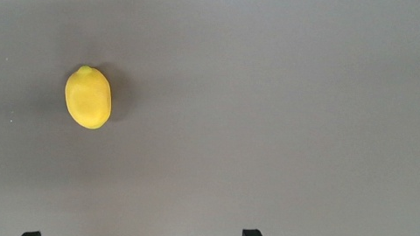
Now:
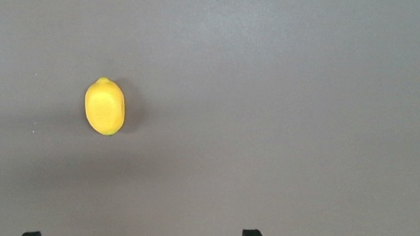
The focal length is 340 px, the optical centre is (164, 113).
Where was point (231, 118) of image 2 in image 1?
[230, 105]
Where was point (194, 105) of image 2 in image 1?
[189, 91]
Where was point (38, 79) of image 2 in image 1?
[9, 64]
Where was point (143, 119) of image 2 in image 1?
[132, 107]
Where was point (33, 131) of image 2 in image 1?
[11, 120]
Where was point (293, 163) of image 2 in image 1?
[293, 150]
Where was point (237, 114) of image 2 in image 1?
[236, 101]
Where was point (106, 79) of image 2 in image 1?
[88, 69]
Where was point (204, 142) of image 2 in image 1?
[199, 130]
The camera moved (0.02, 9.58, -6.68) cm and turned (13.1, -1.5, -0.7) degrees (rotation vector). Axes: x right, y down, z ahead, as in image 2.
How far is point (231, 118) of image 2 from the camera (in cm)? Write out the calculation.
Match in image 1: (230, 105)
Lens distortion: small
With the camera's turn undone = (230, 105) rotated by (-13.1, 1.5, 0.7) degrees = (240, 185)
Parallax in y = 185 - 118 = 67 px
Pixels from centre = 185 - 113 = 72 px
Depth = (focal length * move down - pixels from centre * move ahead) / parallax = (340 * 9.58 - 72 * (-6.68)) / 67 = (3257.2 - (-480.96)) / 67 = 3738.16 / 67 = 55.8 cm
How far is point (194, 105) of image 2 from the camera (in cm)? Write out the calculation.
Match in image 1: (189, 91)
Lens distortion: small
With the camera's turn undone = (189, 91) rotated by (-13.1, 1.5, 0.7) degrees = (198, 170)
Parallax in y = 170 - 105 = 65 px
Pixels from centre = 170 - 113 = 57 px
Depth = (focal length * move down - pixels from centre * move ahead) / parallax = (340 * 9.58 - 57 * (-6.68)) / 65 = (3257.2 - (-380.76)) / 65 = 3637.96 / 65 = 56.0 cm
